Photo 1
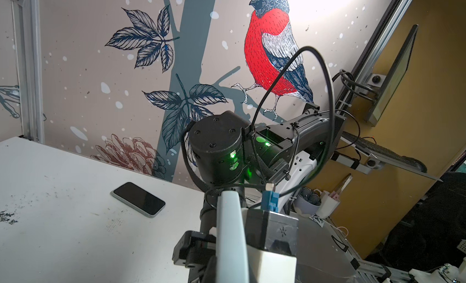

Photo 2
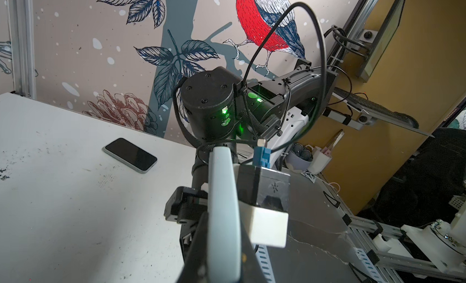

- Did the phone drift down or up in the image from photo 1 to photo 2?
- up
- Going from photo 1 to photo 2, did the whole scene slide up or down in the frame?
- up
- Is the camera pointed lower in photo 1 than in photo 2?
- no
